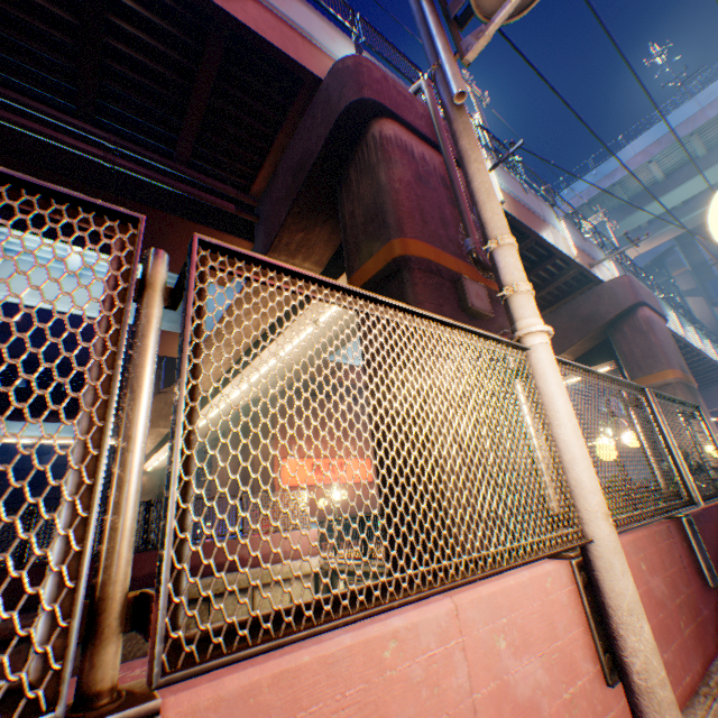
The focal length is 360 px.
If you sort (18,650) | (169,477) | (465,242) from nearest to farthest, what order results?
1. (169,477)
2. (465,242)
3. (18,650)

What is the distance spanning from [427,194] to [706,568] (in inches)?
235

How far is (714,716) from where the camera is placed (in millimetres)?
2143

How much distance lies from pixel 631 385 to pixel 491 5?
3.91 meters

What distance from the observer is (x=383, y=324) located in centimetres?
545

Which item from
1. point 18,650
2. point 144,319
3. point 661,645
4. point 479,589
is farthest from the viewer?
point 18,650

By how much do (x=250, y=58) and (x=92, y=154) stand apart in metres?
3.58

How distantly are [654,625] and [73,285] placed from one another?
14462mm

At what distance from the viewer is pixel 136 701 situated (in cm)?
81

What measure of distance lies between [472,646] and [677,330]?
29.0 m

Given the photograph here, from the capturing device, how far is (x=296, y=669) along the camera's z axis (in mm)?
1065

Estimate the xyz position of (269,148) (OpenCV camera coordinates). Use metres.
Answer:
(-2.10, -4.96, 8.47)

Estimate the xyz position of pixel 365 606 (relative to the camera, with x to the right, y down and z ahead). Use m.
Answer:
(0.02, 0.76, 1.10)

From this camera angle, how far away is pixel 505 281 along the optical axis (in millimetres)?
2629

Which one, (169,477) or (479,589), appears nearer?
(169,477)

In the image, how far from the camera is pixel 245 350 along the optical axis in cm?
1248

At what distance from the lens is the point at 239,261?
4.27ft

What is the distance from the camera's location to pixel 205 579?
9711 millimetres

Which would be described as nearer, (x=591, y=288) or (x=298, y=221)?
(x=298, y=221)

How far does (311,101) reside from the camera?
24.5 ft

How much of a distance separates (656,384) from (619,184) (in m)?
25.8

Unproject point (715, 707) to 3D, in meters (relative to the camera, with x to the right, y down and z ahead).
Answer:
(2.20, 2.15, 2.22)

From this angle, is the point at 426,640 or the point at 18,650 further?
the point at 18,650
